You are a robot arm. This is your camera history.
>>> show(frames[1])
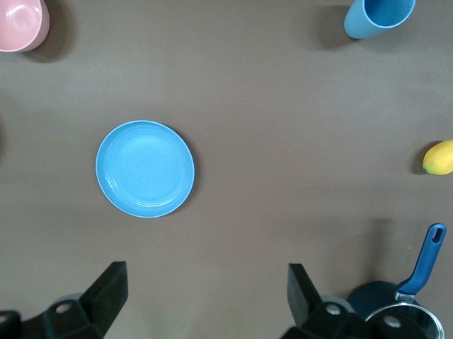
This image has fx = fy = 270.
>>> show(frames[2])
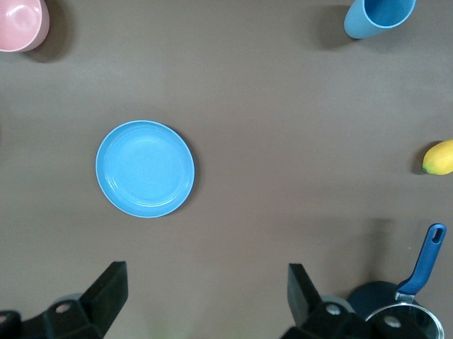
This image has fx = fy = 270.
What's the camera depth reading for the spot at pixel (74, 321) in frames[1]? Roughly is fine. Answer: By my estimate, the spot at pixel (74, 321) in frames[1] is 4 inches from the camera.
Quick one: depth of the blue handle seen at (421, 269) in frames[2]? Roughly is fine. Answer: The z-distance from the camera to the blue handle seen at (421, 269) in frames[2] is 20 inches.
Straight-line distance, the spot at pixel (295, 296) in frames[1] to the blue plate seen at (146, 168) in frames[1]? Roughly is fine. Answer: The distance from the spot at pixel (295, 296) in frames[1] to the blue plate seen at (146, 168) in frames[1] is 19 inches.
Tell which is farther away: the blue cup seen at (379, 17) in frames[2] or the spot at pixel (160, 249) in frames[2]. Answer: When the blue cup seen at (379, 17) in frames[2] and the spot at pixel (160, 249) in frames[2] are compared by camera distance, the farther is the spot at pixel (160, 249) in frames[2].
